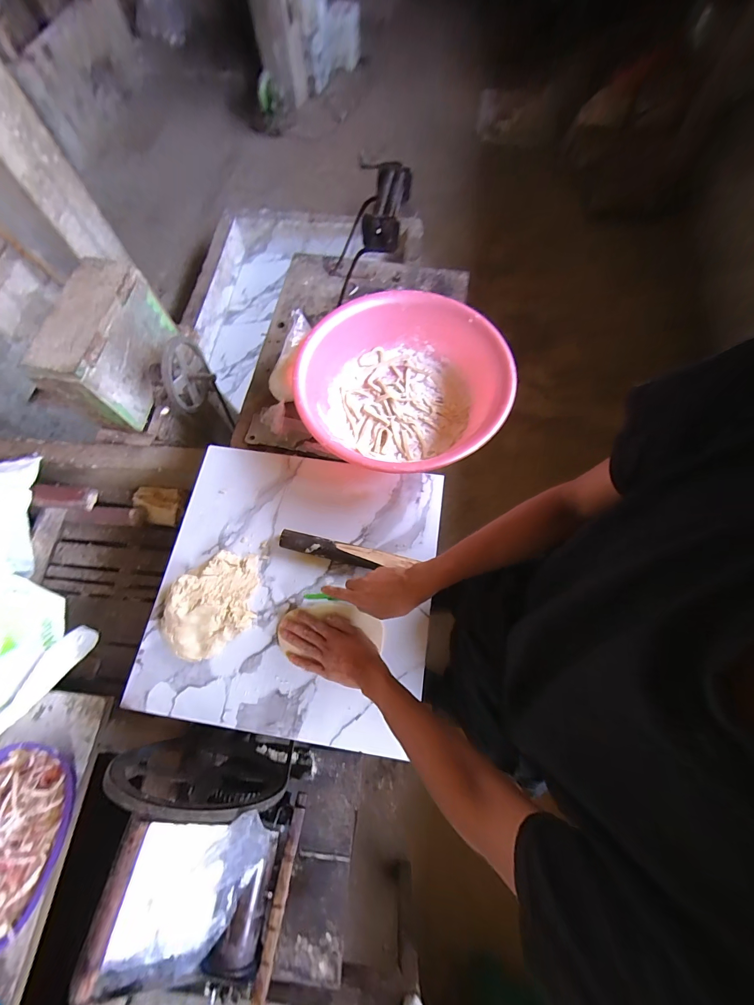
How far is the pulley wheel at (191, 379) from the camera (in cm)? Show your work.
Edge pixels: (167, 342), (201, 406)
True size ≈ 20.6 cm
Size in pixels = √((201 - 167)² + (406 - 342)²) = 72 px
Focal length ≈ 360 px
Depth = focal length × true size / size in pixels = 360 × 20.6 / 72 = 103.0 cm
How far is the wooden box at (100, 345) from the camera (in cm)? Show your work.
Edge pixels: (134, 267), (60, 402)
True size ≈ 39.6 cm
Size in pixels = √((134 - 60)² + (402 - 267)²) = 154 px
Depth = focal length × true size / size in pixels = 360 × 39.6 / 154 = 92.6 cm
